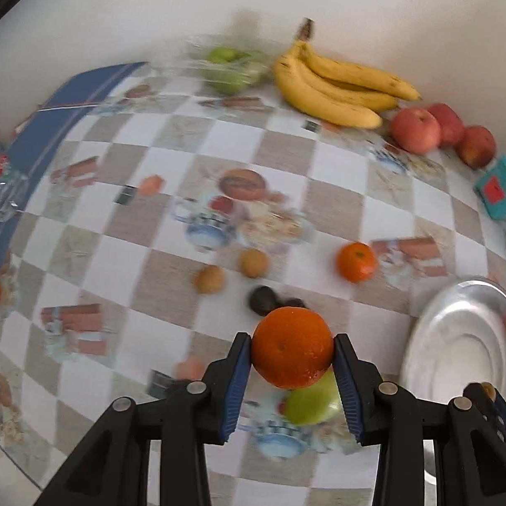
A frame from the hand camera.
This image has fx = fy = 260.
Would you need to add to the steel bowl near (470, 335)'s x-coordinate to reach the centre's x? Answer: no
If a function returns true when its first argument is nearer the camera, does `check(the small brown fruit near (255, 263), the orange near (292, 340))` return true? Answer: no
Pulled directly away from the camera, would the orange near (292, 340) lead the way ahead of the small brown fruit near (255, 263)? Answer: no
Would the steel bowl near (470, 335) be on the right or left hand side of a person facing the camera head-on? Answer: left
